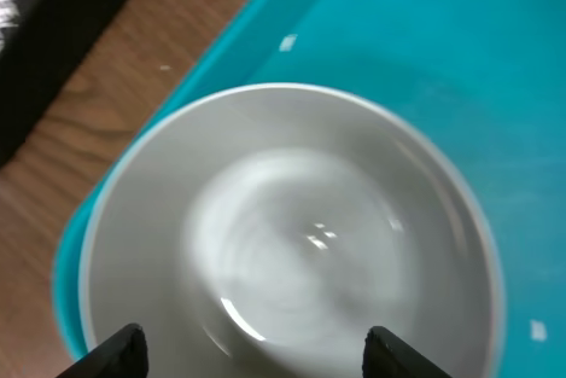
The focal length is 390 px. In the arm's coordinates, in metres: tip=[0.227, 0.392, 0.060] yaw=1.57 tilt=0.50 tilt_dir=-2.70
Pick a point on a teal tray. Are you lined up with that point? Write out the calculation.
Teal tray: pixel (502, 65)
Where the gripper would land: (289, 296)
Gap right in the image ≈ 0.076 m
Gap up in the image ≈ 0.086 m
Image right, in the arm's axes = (cos(yaw), sin(yaw)) = (cos(1.57), sin(1.57)) = (0.001, 1.000)
Image up, in the arm's axes = (-sin(yaw), cos(yaw)) = (-1.000, 0.001)
Move = gap right × image right + gap up × image up = 0.076 × (0.001, 1.000) + 0.086 × (-1.000, 0.001) = (-0.086, 0.076) m
Goal = tip + move = (0.227, 0.392) + (-0.086, 0.076) = (0.141, 0.468) m
Distance to move = √((-0.086)² + 0.076²) = 0.115 m
Lined up (within 0.02 m)? 0.115 ≥ 0.02, so no
